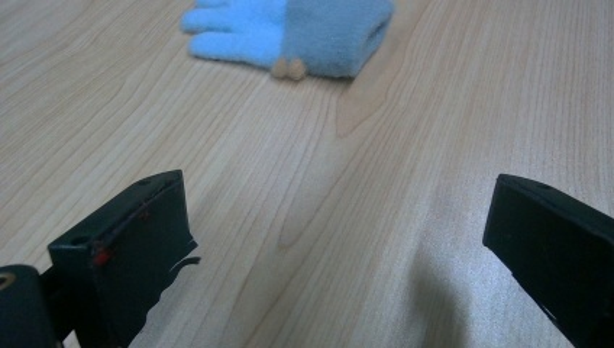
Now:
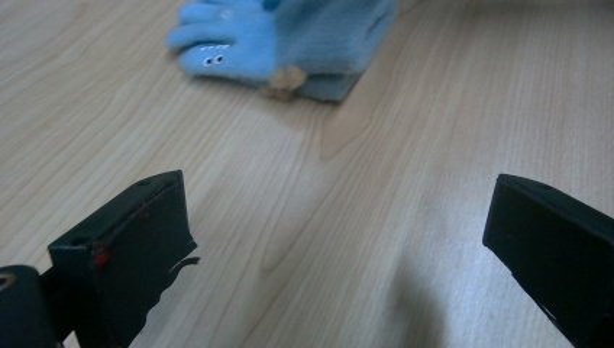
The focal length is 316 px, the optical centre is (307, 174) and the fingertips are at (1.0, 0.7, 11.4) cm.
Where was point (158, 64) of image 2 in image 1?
[169, 49]
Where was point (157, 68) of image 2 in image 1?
[168, 53]
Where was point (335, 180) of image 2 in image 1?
[352, 156]
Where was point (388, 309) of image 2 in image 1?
[406, 304]
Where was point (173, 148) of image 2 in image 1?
[186, 129]
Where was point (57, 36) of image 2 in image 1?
[67, 27]
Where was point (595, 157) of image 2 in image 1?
out of view
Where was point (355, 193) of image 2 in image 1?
[373, 169]
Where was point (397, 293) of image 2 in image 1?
[414, 287]
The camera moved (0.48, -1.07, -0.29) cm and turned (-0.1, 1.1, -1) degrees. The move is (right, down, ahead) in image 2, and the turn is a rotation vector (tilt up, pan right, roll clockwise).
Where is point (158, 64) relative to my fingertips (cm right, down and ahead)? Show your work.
In image 1: (169, 49)
Lens distortion: small
With the camera's turn undone = (169, 49) rotated by (0.1, -1.1, 1) degrees = (164, 45)
Disparity in y = 45 − 64 = -19 px
Pixels from centre = 45 − 174 = -129 px
Depth = (focal length × move down − pixels from centre × move ahead) ÷ disparity = (316 × (-1.07) − (-129) × (-0.29)) ÷ (-19) = (-338.12 − 37.41) ÷ (-19) = -375.53 ÷ (-19) = 19.8 cm
Right of the camera = (x − centre x) × depth ÷ focal length = (158 − 307) × 19.8 ÷ 316 = -9.3 cm
Down from the camera = (y − centre y) × depth ÷ focal length = (64 − 174) × 19.8 ÷ 316 = -6.9 cm
From the fingertips = (right, down, depth) − fingertips = (-9.3, -6.9, 19.8) − (1.0, 0.7, 11.4) = (-10.3, -7.6, 8.4) cm
Is that point where the fingertips would close? no
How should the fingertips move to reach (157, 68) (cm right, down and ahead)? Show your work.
In image 1: (168, 53)
Lens distortion: small
With the camera's turn undone = (168, 53) rotated by (0.1, -1.1, 1) degrees = (163, 49)
Disparity in y = 49 − 68 = -19 px
Pixels from centre = 49 − 174 = -125 px
Depth = (focal length × move down − pixels from centre × move ahead) ÷ disparity = (316 × (-1.07) − (-125) × (-0.29)) ÷ (-19) = (-338.12 − 36.25) ÷ (-19) = -374.37 ÷ (-19) = 19.7 cm
Right of the camera = (x − centre x) × depth ÷ focal length = (157 − 307) × 19.7 ÷ 316 = -9.4 cm
Down from the camera = (y − centre y) × depth ÷ focal length = (68 − 174) × 19.7 ÷ 316 = -6.6 cm
From the fingertips = (right, down, depth) − fingertips = (-9.4, -6.6, 19.7) − (1.0, 0.7, 11.4) = (-10.4, -7.3, 8.3) cm
Is that point where the fingertips would close? no
